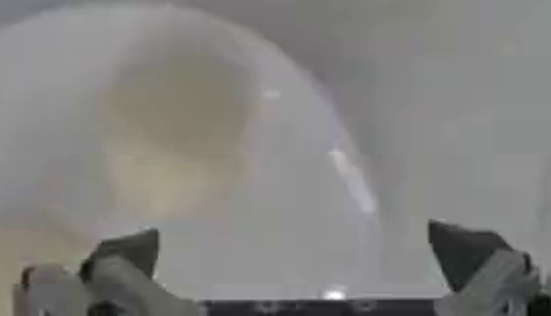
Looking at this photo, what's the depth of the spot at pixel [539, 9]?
507 mm
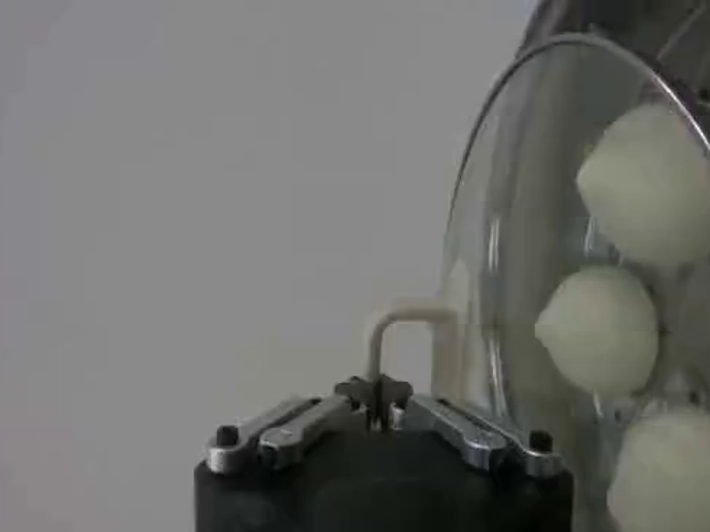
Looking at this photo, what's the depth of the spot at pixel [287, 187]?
531 mm
